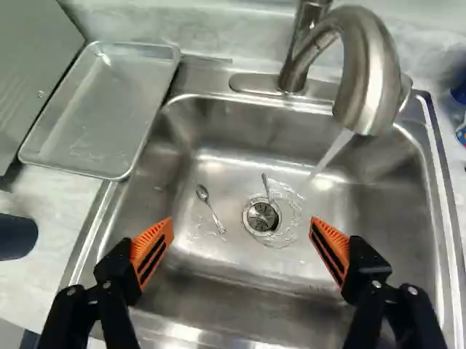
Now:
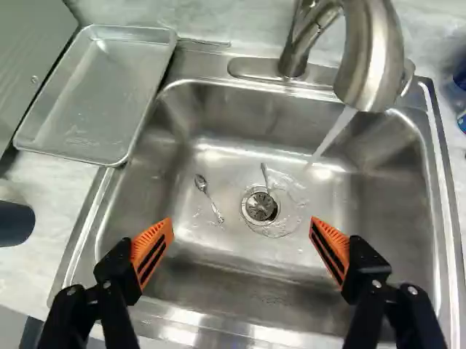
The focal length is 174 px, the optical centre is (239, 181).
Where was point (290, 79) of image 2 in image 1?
[290, 94]
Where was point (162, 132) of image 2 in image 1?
[164, 144]
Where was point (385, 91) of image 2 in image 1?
[383, 116]
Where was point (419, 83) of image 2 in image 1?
[416, 96]
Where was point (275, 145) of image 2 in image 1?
[275, 156]
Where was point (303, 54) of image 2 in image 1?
[302, 71]
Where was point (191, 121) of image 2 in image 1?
[193, 133]
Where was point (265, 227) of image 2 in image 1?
[266, 238]
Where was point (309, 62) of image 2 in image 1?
[308, 77]
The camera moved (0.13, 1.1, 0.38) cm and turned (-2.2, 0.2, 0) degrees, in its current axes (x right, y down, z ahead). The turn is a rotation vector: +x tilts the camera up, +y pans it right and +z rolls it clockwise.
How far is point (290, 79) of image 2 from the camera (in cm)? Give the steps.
Match in image 1: (290, 94)
Lens distortion: small
With the camera's turn undone = (290, 94) rotated by (2.2, -0.2, 0) degrees = (290, 86)
Parallax in y = 86 − 79 = 7 px, too small to triangulate
Depth by eye ≈ 34.7 cm
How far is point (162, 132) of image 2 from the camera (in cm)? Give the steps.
Match in image 1: (164, 144)
Lens distortion: small
With the camera's turn undone = (164, 144) rotated by (2.2, -0.2, 0) degrees = (163, 137)
Parallax in y = 137 − 132 = 5 px, too small to triangulate
Depth by eye ≈ 39.1 cm
